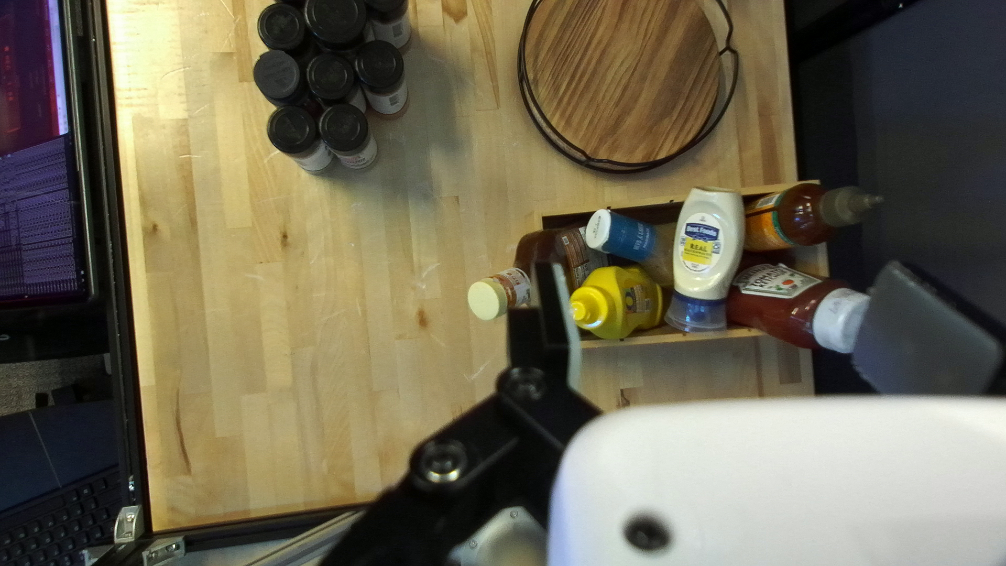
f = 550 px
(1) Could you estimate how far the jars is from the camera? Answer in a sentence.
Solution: The camera sees the jars at a depth of 54.4 cm.
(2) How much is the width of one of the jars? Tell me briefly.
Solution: For one of the jars, the width is 3.9 cm.
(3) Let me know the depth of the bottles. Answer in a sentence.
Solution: The photo places the bottles at a depth of 51.4 cm.
